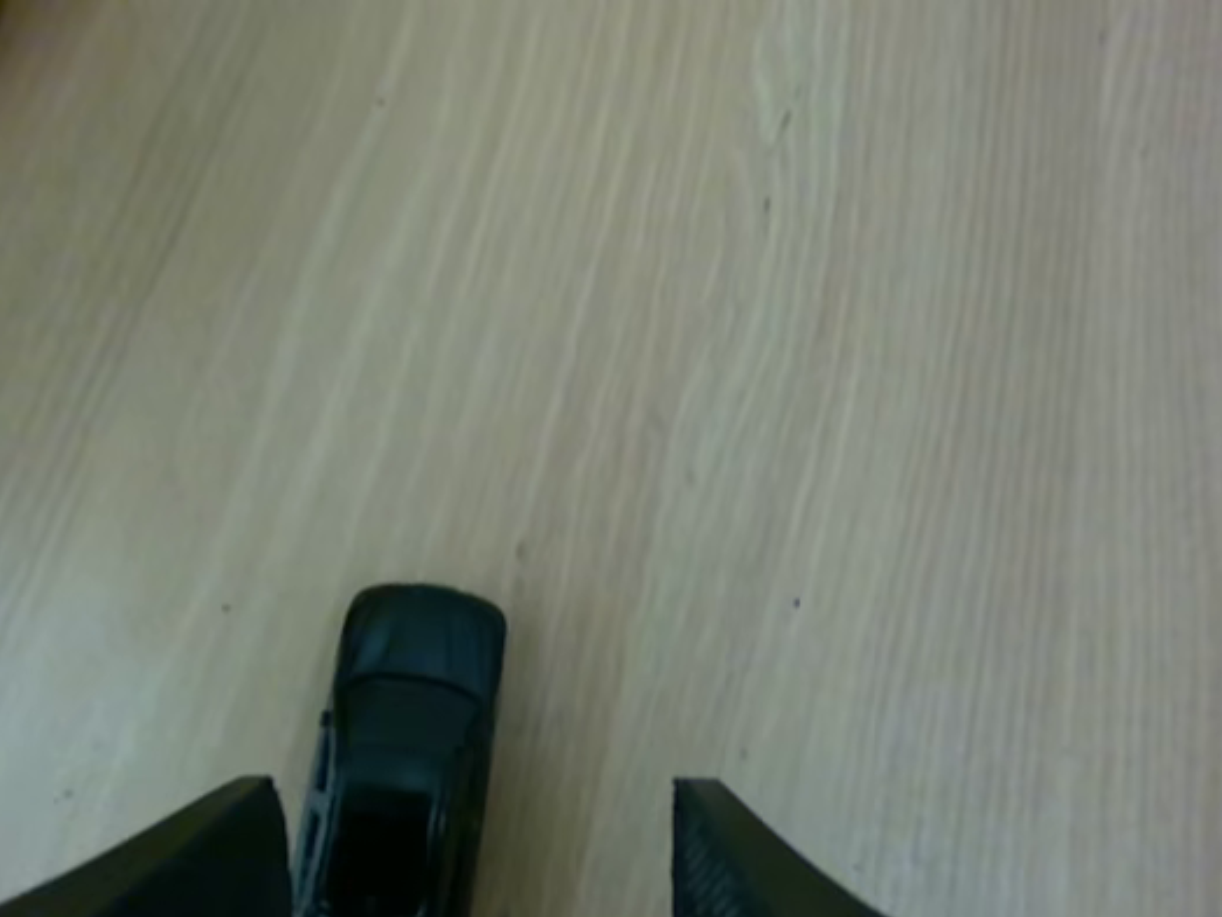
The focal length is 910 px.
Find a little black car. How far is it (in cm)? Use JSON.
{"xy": [397, 792], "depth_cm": 13.3}
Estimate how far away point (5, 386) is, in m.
0.17
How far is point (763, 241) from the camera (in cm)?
18.9
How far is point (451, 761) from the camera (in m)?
0.14
